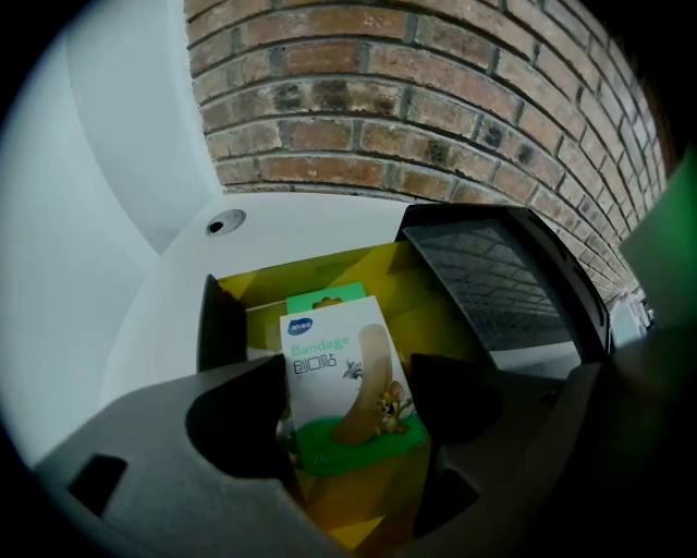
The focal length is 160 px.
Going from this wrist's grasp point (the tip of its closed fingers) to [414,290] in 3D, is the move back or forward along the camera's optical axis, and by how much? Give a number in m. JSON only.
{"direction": "forward", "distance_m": 0.044}

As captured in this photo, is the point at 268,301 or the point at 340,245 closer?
the point at 268,301

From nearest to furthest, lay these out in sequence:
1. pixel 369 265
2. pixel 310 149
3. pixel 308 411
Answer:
pixel 308 411
pixel 369 265
pixel 310 149

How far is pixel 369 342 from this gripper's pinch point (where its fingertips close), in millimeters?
16

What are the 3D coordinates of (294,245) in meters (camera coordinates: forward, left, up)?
(0.195, 0.063, 0.036)

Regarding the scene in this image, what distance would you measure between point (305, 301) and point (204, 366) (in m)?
0.088

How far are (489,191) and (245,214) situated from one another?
0.438 metres

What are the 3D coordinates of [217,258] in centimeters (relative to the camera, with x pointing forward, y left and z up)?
(17.8, 16.3, 2.1)

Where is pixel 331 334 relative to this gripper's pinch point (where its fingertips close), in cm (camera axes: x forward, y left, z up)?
(-0.6, 1.7, 1.5)

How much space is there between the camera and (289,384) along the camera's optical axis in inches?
3.39

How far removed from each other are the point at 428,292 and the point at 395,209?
161 mm

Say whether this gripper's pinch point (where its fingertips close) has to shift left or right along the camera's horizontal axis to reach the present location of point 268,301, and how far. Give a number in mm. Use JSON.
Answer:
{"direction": "left", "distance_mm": 76}

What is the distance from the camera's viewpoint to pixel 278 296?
0.448 ft

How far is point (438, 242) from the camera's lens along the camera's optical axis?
117 mm

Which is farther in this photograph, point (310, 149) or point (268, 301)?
point (310, 149)

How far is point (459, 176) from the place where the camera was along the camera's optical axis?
231 mm

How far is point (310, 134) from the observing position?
21.5 centimetres

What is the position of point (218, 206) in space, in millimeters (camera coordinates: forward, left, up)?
(248, 236, 127)

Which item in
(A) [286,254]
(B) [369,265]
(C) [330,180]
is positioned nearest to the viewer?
(B) [369,265]

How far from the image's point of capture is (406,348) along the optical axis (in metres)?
0.124

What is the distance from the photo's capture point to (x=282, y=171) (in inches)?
10.55

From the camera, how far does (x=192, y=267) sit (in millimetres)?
169

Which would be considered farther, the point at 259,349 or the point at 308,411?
the point at 259,349

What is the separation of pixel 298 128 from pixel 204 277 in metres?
0.259

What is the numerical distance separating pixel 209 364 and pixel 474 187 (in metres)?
0.416

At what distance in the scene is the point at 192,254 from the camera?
0.181 meters
